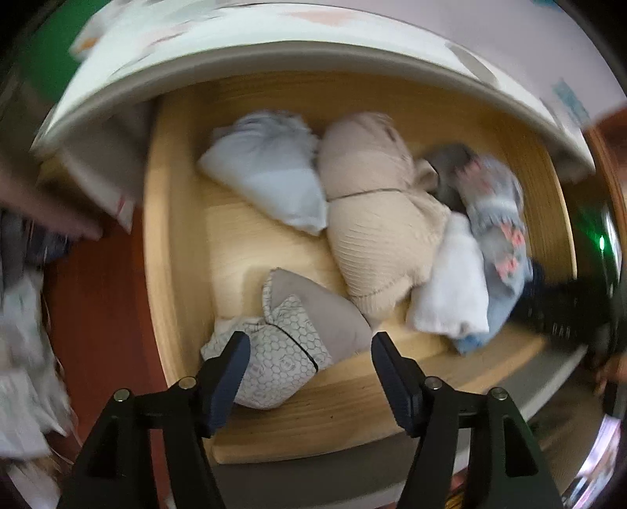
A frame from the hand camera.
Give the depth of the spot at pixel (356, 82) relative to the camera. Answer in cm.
19.3 centimeters

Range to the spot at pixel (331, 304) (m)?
0.156 meters

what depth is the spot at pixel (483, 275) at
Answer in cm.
15.6 centimeters

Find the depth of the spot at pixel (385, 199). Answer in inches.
5.8 inches

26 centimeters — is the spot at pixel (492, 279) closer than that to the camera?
Yep

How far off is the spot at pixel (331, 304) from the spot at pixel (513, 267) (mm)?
151 millimeters

